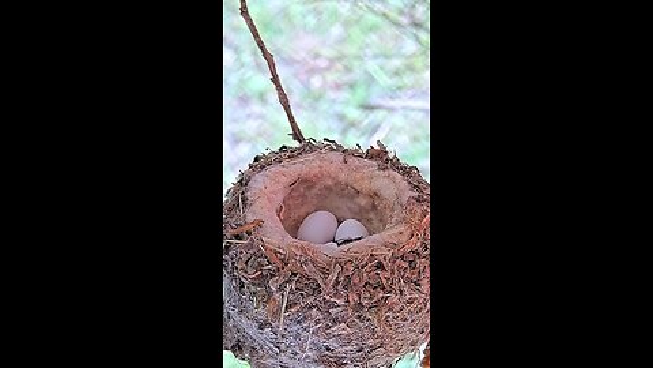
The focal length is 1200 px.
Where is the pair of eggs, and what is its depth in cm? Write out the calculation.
Pixel: (329, 228)
Edges: (299, 228), (366, 229)
Size in the image = √((366 - 299)² + (229 - 228)²) = 67 px
Real size ≈ 1.9 cm
Distance = focal length × real size / size in the image = 1200 × 1.9 / 67 = 34.0 cm
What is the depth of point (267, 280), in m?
0.299
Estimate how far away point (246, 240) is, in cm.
30.8
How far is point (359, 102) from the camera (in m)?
0.364
